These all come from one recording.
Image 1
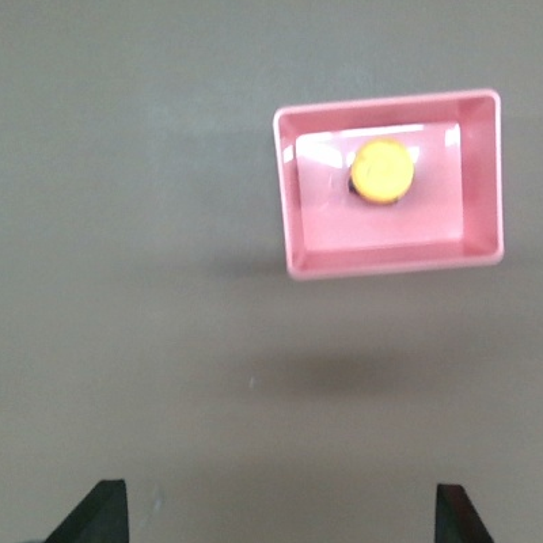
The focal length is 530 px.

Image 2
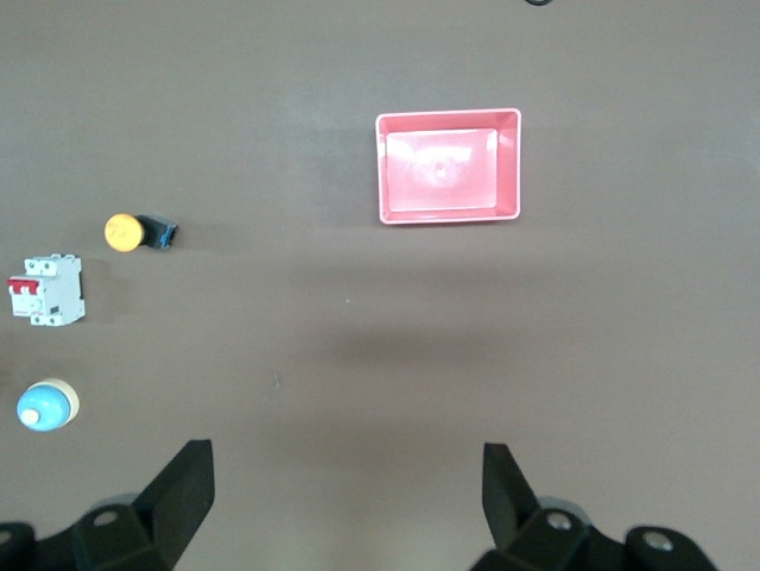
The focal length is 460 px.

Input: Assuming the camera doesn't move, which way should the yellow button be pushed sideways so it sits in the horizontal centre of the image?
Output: right
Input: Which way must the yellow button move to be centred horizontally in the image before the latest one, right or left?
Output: left
